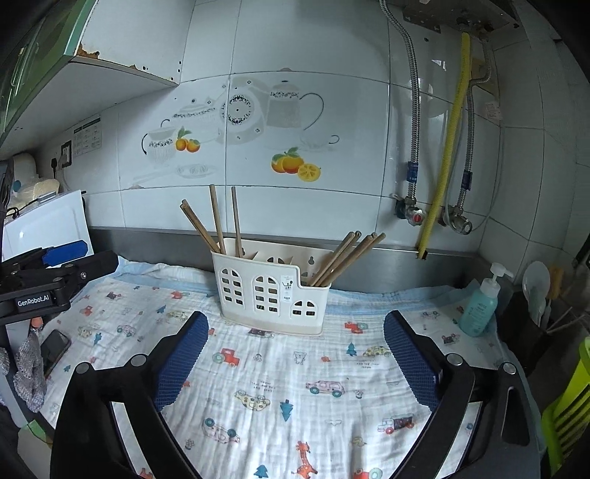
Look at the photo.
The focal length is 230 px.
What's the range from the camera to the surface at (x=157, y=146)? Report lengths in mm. 424 mm, roughly.
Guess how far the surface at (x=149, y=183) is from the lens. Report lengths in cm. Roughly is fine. Close to 46 cm.
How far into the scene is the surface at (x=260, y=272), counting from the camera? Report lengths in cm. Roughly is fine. 34 cm from the camera.
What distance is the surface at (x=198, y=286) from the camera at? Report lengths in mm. 487 mm or so.
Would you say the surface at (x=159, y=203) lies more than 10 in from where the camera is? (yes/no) Yes.
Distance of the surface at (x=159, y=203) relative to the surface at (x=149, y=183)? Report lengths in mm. It's about 60 mm.
